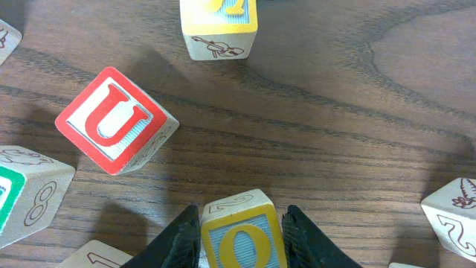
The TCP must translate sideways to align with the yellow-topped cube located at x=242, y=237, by 0.2 centimetres to the right.
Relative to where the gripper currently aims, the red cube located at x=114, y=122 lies 4.4 centimetres to the left and 3.8 centimetres up.
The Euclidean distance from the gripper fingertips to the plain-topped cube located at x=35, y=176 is 7.8 centimetres.
